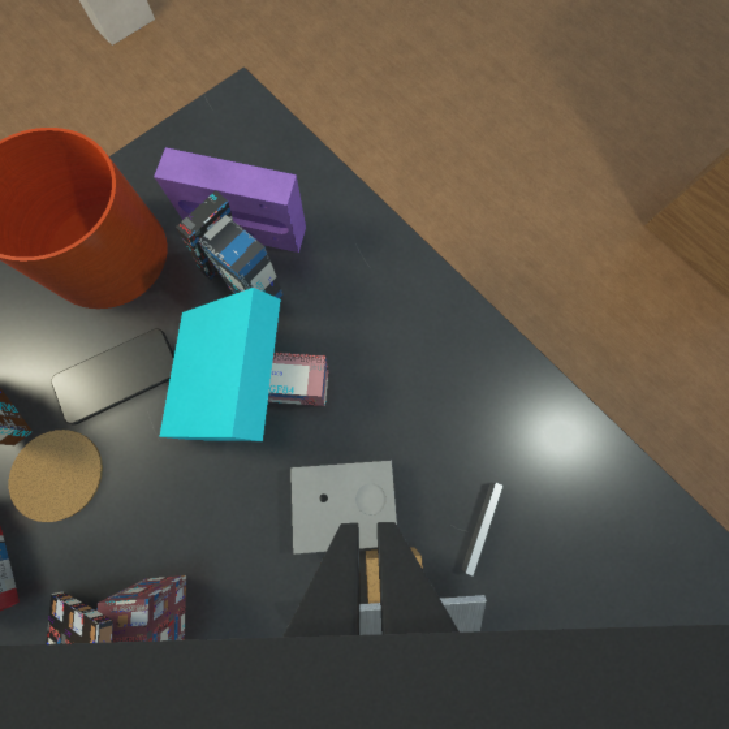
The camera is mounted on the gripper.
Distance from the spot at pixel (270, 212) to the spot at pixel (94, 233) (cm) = 18.1
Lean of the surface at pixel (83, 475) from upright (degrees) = 90
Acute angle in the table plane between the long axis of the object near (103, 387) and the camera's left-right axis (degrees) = 28
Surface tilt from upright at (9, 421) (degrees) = 0
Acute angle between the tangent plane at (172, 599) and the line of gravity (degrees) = 0
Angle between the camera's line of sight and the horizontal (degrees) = 76
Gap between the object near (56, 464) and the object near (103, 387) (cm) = 0.7
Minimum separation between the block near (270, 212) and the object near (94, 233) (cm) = 3.2
